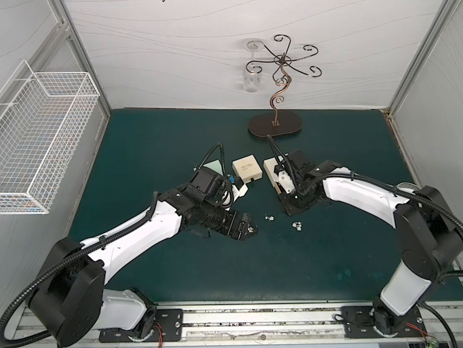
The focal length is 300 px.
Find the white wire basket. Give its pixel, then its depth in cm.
(54, 111), 79.0 cm
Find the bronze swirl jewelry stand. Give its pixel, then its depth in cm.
(283, 71), 98.8 cm
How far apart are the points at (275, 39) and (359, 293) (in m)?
0.80
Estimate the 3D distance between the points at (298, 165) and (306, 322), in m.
0.41
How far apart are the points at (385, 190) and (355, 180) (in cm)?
6.7
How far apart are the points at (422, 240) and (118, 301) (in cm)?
53.5
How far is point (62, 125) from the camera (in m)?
0.66
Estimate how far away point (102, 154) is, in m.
1.11
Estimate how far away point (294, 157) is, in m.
0.75
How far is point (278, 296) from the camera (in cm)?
79.9
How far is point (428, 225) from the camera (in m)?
0.53
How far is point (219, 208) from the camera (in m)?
0.73
